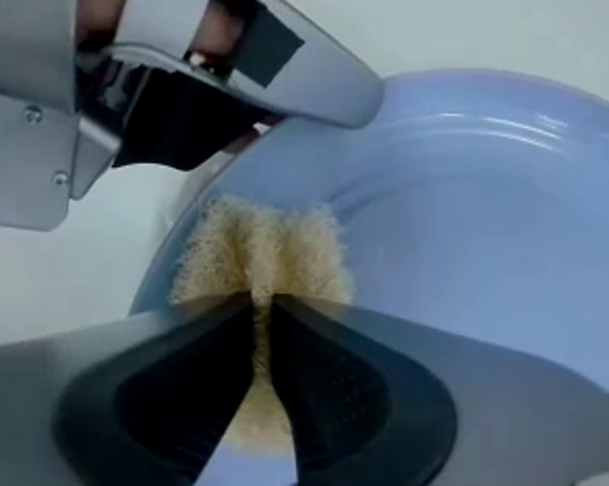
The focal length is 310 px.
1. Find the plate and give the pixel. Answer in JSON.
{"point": [545, 226]}
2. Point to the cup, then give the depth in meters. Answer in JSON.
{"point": null, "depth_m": null}
